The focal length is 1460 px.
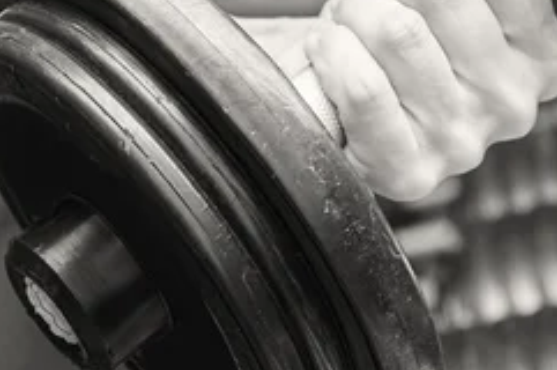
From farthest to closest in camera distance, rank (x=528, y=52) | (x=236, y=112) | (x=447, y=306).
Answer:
(x=447, y=306), (x=528, y=52), (x=236, y=112)

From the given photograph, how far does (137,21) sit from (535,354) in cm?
89

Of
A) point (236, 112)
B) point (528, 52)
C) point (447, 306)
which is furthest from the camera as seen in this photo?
point (447, 306)

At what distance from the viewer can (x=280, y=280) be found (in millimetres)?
562

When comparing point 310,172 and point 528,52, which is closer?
point 310,172

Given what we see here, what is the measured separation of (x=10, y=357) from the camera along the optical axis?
288 centimetres

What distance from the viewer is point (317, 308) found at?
0.57 m

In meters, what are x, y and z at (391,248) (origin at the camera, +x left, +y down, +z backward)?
(-0.04, 0.02, -0.55)

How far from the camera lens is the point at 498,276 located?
1583mm

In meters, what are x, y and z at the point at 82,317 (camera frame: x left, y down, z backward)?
(0.08, 0.05, -0.60)

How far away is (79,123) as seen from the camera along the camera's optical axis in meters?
0.57

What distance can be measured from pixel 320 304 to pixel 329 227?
0.04 metres

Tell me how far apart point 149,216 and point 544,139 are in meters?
1.37

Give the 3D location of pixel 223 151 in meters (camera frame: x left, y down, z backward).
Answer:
(0.02, -0.01, -0.56)

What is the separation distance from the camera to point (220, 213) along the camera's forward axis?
0.56 meters

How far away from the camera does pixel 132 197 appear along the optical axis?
60cm

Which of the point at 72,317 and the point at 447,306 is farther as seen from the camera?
the point at 447,306

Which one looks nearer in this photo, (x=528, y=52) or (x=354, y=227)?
(x=354, y=227)

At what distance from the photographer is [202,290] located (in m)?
0.58

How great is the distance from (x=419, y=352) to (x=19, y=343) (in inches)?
97.1

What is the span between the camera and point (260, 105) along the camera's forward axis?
0.54m

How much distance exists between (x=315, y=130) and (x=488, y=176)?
1.37m

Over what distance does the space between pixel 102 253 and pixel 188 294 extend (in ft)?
0.13
